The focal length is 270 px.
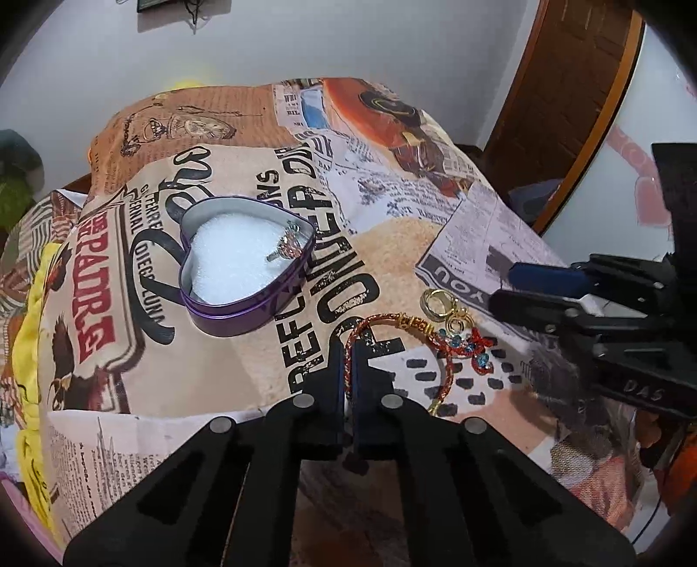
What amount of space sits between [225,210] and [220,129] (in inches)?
12.20

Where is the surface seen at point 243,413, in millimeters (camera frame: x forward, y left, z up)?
(122, 56, -70)

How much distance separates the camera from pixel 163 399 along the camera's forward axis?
11.3 cm

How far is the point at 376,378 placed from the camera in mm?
96

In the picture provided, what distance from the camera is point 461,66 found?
1.222m

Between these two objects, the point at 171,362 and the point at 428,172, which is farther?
the point at 428,172

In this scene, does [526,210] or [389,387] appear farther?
[526,210]

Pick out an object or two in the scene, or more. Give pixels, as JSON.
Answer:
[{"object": "red bracelet", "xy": [396, 319]}]

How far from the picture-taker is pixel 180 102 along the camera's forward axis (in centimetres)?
39.9

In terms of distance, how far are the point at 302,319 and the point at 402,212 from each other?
128 millimetres

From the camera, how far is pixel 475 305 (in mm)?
173

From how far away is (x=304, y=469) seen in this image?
0.088 metres

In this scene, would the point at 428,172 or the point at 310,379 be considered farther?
the point at 428,172

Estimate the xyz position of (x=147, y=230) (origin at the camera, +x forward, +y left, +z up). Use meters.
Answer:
(0.179, 0.172, 0.043)

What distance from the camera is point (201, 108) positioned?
421 millimetres

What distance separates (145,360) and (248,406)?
0.234 feet

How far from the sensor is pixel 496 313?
131 millimetres

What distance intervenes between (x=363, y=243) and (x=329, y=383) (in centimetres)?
13.5
